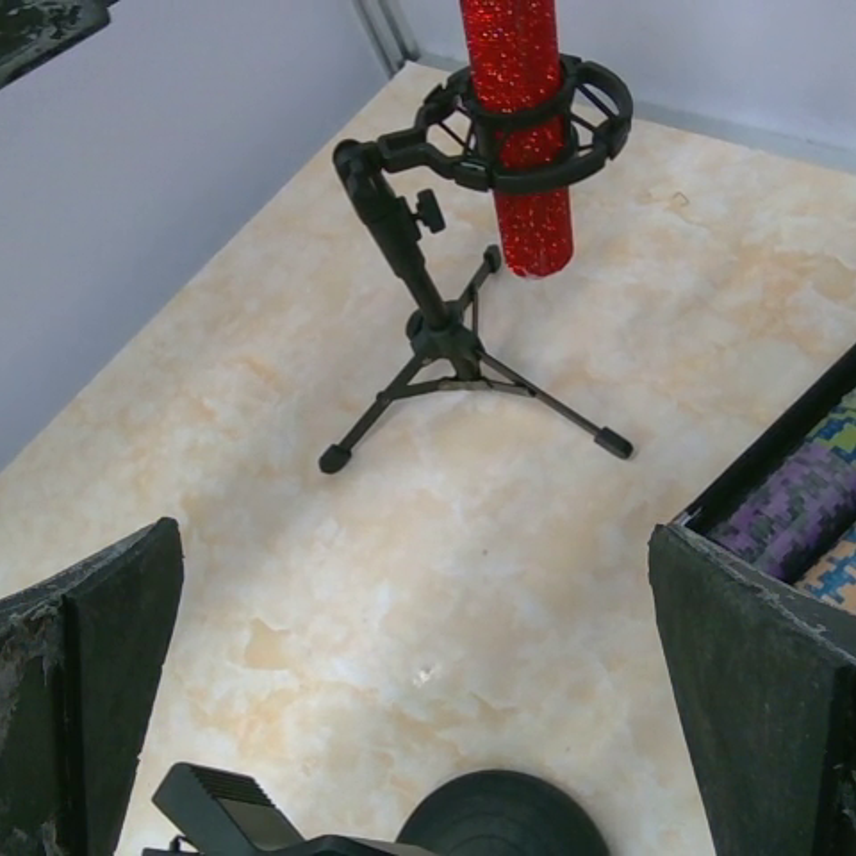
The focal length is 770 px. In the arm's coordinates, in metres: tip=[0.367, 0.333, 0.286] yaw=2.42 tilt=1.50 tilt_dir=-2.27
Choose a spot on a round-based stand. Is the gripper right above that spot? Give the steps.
Round-based stand: pixel (494, 812)
Where the gripper would land: (623, 799)
Gap right in the picture ≈ -0.059 m
Gap up in the picture ≈ -0.003 m
Picture right, in the arm's axes = (cos(yaw), sin(yaw)) = (cos(2.42), sin(2.42)) = (-0.751, 0.661)
Picture up, in the arm's axes = (-sin(yaw), cos(yaw)) = (-0.661, -0.751)
Move = gap right × picture right + gap up × picture up = -0.059 × (-0.751, 0.661) + (-0.003) × (-0.661, -0.751) = (0.046, -0.037) m
Target = tip + move = (0.367, 0.333) + (0.046, -0.037) = (0.413, 0.296) m
Length of the move = √(0.046² + (-0.037)²) = 0.059 m
Lined up (within 0.02 m)? 0.059 ≥ 0.02, so no
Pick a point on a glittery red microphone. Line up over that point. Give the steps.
Glittery red microphone: pixel (526, 147)
Where the gripper would land: (623, 799)
Gap right in the picture ≈ 0.019 m, after correcting for the viewing angle (in raw pixels, the point is left of the landing spot)
Gap up in the picture ≈ 0.236 m
Picture right, in the arm's axes = (cos(yaw), sin(yaw)) = (cos(2.42), sin(2.42)) = (-0.751, 0.661)
Picture up, in the arm's axes = (-sin(yaw), cos(yaw)) = (-0.661, -0.751)
Move = gap right × picture right + gap up × picture up = 0.019 × (-0.751, 0.661) + 0.236 × (-0.661, -0.751) = (-0.170, -0.165) m
Target = tip + move = (0.367, 0.333) + (-0.170, -0.165) = (0.197, 0.168) m
Length of the move = √((-0.170)² + (-0.165)²) = 0.237 m
Lined up to begin with (within 0.02 m)? 0.237 ≥ 0.02, so no
